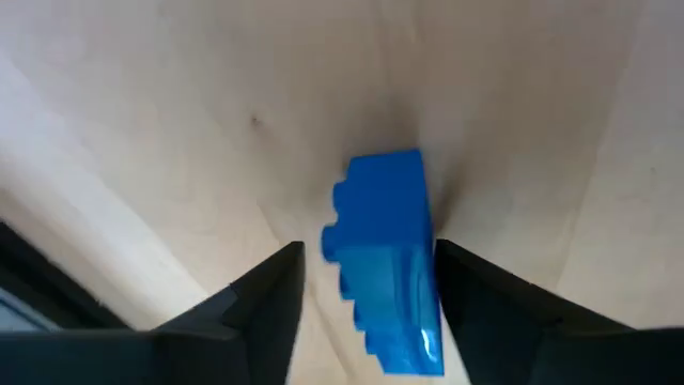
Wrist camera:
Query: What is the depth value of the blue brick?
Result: 78 mm
